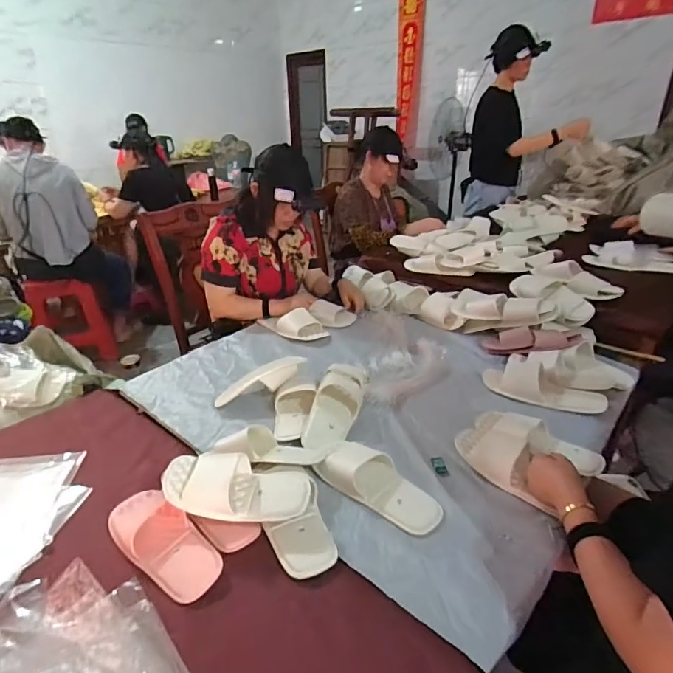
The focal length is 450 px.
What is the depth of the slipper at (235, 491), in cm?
72.1
